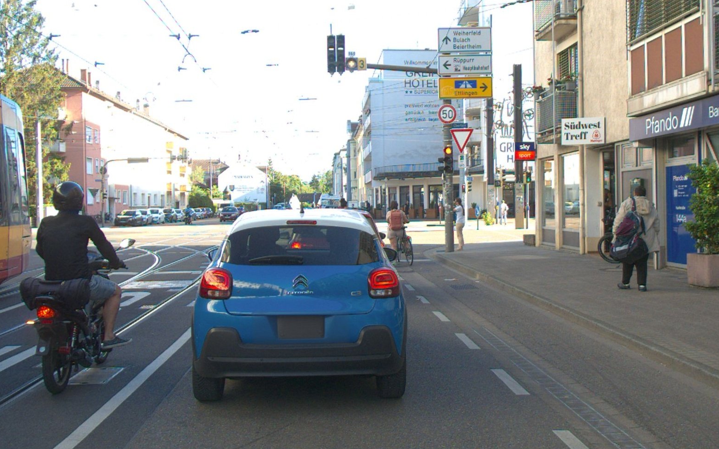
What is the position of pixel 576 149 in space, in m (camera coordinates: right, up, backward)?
(5.71, 1.87, -19.42)

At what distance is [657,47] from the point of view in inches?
528

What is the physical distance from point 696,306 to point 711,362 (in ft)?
10.3

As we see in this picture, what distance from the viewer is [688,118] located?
41.0 ft

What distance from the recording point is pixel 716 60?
37.4 ft

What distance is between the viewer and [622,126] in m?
16.5

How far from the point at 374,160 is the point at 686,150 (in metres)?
59.8

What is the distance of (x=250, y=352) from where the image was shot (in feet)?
17.9

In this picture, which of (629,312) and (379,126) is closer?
(629,312)

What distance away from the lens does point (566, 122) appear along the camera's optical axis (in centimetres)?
1774

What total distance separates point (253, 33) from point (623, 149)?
9.13m

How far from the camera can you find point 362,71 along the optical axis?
913 inches

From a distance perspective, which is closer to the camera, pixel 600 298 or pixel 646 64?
pixel 600 298

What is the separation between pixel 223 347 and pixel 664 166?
11606 mm

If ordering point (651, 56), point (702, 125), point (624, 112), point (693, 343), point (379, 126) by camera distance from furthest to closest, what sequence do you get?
point (379, 126) → point (624, 112) → point (651, 56) → point (702, 125) → point (693, 343)

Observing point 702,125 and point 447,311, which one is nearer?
point 447,311

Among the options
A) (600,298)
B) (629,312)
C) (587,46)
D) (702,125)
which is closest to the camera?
(629,312)

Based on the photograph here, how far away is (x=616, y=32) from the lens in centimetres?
1667

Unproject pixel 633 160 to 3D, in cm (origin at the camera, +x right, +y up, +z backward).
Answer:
(599, 134, -1611)

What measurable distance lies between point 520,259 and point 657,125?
5318 mm

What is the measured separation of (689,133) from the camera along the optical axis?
44.9 feet

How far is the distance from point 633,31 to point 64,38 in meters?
13.0

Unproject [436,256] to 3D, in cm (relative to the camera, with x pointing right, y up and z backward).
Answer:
(228, -90, -2201)
